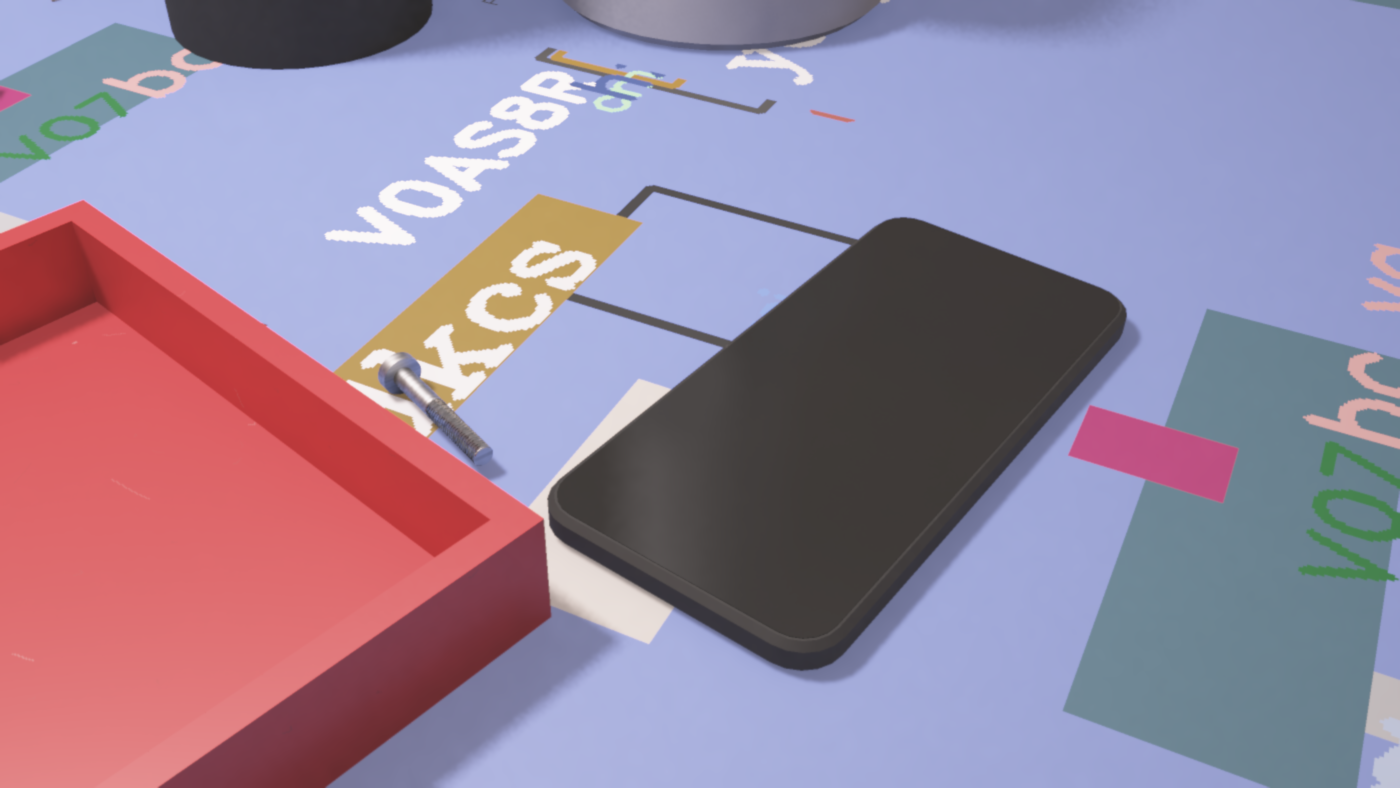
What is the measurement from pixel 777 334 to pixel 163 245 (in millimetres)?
166

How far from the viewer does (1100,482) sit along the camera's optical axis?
0.983ft

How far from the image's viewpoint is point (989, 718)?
25.0 cm

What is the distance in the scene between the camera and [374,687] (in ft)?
0.770

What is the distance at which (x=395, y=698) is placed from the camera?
0.240 m

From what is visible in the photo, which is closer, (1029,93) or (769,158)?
(769,158)

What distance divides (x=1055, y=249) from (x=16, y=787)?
0.272 meters

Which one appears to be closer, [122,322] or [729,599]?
[729,599]

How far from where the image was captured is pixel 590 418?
0.314 metres

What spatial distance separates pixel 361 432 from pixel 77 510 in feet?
0.212

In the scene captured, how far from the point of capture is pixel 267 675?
8.73 inches

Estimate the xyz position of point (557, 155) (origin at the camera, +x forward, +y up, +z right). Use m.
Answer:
(0.407, 0.070, -0.042)

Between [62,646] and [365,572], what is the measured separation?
0.055 m

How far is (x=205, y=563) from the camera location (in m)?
0.273

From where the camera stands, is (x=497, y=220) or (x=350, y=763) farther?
(x=497, y=220)

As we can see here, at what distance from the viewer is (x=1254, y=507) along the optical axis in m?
0.294

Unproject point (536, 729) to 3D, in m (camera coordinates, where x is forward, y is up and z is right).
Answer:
(0.247, -0.059, -0.029)

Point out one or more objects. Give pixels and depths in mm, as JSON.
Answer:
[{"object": "bolt", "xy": [409, 382], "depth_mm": 312}]
